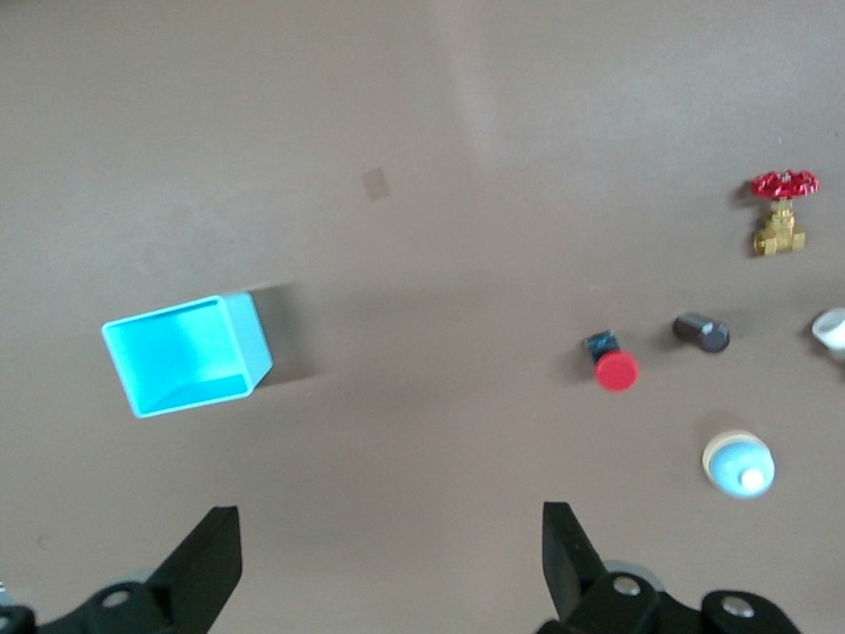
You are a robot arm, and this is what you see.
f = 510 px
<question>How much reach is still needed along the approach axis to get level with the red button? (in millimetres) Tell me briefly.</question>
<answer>It's 299 millimeters.</answer>
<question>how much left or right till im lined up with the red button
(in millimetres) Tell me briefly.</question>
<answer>Estimate: 182 millimeters to the right.</answer>
